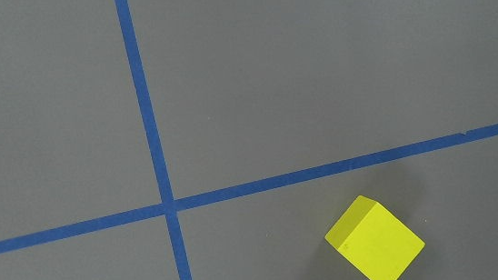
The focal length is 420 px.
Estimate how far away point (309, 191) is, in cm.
36.6
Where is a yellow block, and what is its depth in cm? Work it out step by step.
Pixel: (368, 235)
Endpoints: (343, 214), (405, 268)
Size in the image = √((405 - 343)² + (268 - 214)²) = 82 px
True size ≈ 6.4 cm
Distance = focal length · true size / size in the image = 420 · 6.4 / 82 = 32.8 cm
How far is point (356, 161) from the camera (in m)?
0.37
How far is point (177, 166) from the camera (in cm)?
35.7
